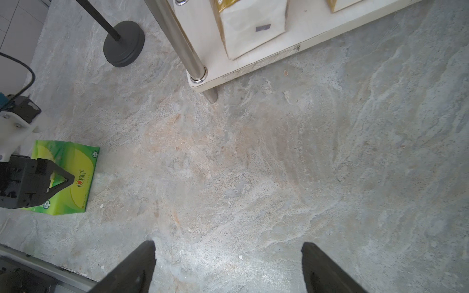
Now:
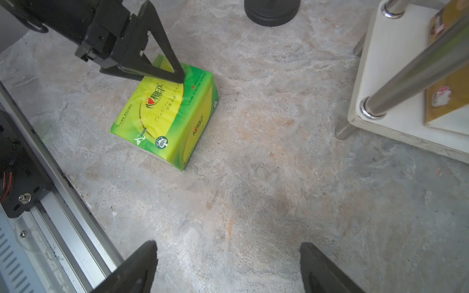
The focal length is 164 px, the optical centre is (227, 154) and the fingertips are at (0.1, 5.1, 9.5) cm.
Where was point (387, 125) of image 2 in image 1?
[211, 78]
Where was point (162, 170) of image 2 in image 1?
[116, 215]
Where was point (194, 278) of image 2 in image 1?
[171, 269]
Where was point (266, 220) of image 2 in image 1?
[196, 194]
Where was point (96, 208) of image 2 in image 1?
[90, 272]
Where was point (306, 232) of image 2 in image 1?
[224, 182]
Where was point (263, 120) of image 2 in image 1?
[160, 129]
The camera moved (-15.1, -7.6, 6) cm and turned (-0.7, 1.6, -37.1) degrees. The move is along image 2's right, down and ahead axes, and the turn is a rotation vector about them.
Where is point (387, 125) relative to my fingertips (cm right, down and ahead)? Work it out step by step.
Match in image 1: (211, 78)
Lens distortion: small
Corrected for the turn = (211, 78) rotated by (0.7, -1.6, 37.1) degrees = (257, 80)
Shift in x = 257 - 387 = -130 px
Pixels from centre = 257 - 227 = 30 px
Depth = (focal length * move right - pixels from centre * move ahead) / shift = (164 * (-15.1) - 30 * 6) / (-130) = (-2476.4 - 180) / (-130) = -2656.4 / (-130) = 20.4 cm
Right of the camera = (x - centre x) * depth / focal length = (387 - 227) * 20.4 / 164 = 19.9 cm
Down from the camera = (y - centre y) * depth / focal length = (125 - 154) * 20.4 / 164 = -3.6 cm
From the fingertips = (right, down, depth) - fingertips = (19.9, -3.6, 20.4) - (0.1, 5.1, 9.5) = (19.8, -8.7, 10.9) cm
Between the fingers? no
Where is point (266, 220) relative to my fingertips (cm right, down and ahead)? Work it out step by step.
Match in image 1: (196, 194)
Lens distortion: small
Corrected for the turn = (196, 194) rotated by (0.7, -1.6, 37.1) degrees = (174, 164)
Shift in x = 174 - 266 = -92 px
Pixels from centre = 174 - 227 = -53 px
Depth = (focal length * move right - pixels from centre * move ahead) / shift = (164 * (-15.1) - (-53) * 6) / (-92) = (-2476.4 - (-318)) / (-92) = -2158.4 / (-92) = 23.5 cm
Right of the camera ≈ 5.6 cm
Down from the camera ≈ 8.8 cm
From the fingertips = (right, down, depth) - fingertips = (5.6, 8.8, 23.5) - (0.1, 5.1, 9.5) = (5.5, 3.7, 14.0) cm
Between the fingers? no
